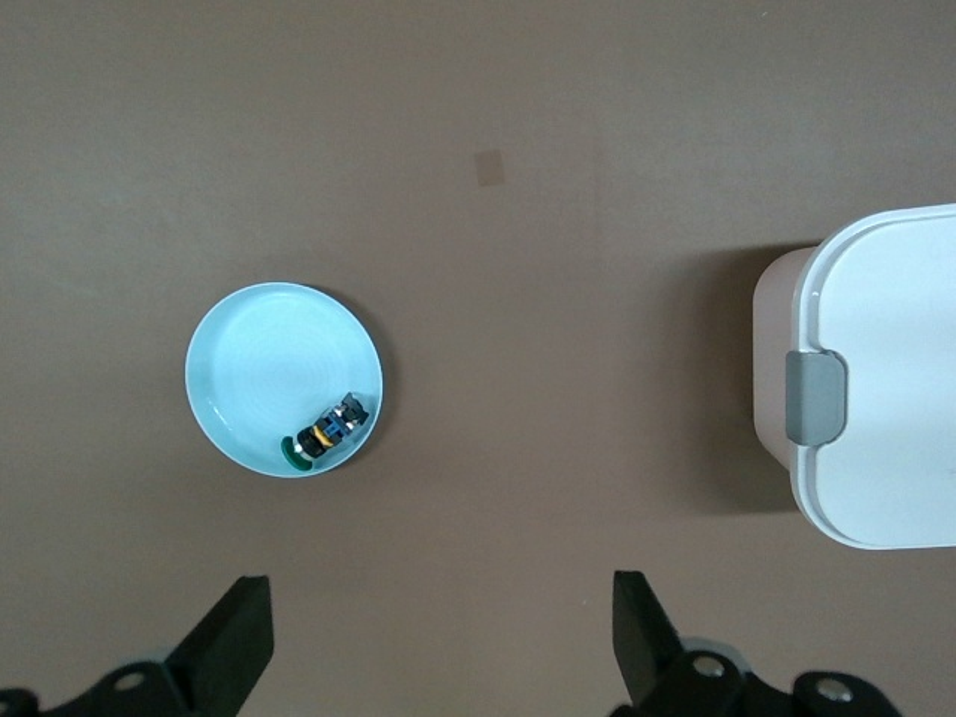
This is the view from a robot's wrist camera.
the light blue plate breadth - 18.3 centimetres
the light blue plate camera depth - 54.7 centimetres
